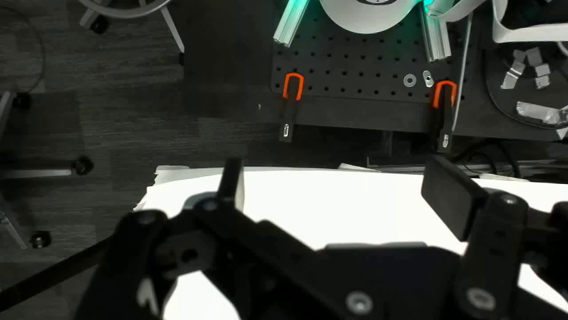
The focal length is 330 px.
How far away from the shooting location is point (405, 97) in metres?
0.524

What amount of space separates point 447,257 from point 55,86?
69.69 inches

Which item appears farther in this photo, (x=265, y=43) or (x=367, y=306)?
(x=265, y=43)

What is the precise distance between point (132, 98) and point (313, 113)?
1.141 m

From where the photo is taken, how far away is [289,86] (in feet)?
1.740

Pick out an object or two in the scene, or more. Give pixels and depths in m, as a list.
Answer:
- dark perforated board (346, 75): 0.529 m

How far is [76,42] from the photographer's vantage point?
4.686ft

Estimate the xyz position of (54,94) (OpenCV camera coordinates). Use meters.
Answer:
(-1.035, -0.300, 1.457)

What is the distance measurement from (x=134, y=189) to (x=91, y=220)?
0.262 meters

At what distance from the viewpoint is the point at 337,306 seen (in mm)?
68

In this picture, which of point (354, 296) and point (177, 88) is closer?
point (354, 296)

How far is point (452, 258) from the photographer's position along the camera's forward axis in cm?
9.0

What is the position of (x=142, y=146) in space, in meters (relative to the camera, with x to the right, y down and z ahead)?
(-0.629, -0.064, 1.426)

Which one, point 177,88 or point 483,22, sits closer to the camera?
point 483,22

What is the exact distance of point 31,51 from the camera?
1457 mm

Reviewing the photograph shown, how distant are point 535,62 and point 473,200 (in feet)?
1.648

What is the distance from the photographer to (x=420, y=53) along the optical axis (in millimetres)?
515

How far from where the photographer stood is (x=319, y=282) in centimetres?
7.4
